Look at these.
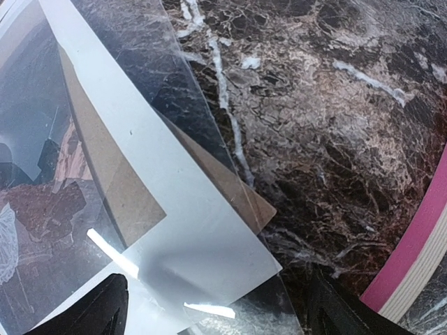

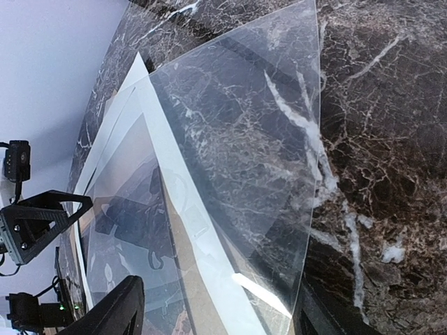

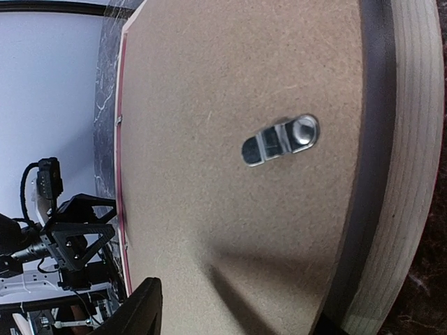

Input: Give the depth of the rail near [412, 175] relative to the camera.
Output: 58 millimetres
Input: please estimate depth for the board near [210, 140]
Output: 127 millimetres
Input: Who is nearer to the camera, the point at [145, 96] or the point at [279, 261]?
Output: the point at [279, 261]
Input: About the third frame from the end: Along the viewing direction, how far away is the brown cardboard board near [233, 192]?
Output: 102 millimetres
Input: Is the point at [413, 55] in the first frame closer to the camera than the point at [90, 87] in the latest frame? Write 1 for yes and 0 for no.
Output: 1
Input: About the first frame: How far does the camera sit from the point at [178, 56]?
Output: 114 millimetres
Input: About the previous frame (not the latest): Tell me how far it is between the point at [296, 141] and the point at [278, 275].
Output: 65 millimetres
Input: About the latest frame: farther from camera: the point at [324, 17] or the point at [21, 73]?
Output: the point at [21, 73]
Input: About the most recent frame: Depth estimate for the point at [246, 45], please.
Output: 99 millimetres
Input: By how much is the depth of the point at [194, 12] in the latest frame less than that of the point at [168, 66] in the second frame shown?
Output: 78 millimetres
